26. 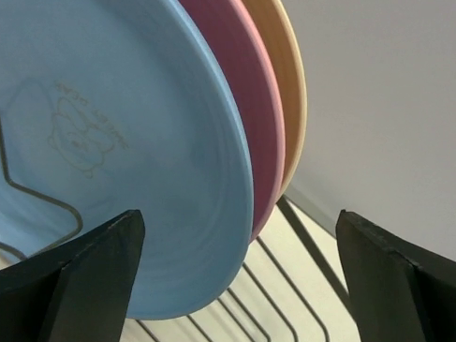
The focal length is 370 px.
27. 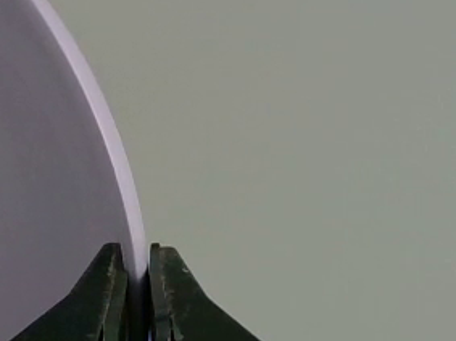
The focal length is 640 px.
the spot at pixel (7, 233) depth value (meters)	0.177
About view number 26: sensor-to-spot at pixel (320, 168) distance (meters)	0.443
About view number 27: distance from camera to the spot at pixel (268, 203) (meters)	0.474
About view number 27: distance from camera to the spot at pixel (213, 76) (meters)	0.409
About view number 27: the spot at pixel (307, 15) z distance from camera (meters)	0.389
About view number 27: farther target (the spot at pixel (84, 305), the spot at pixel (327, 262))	spot at pixel (327, 262)
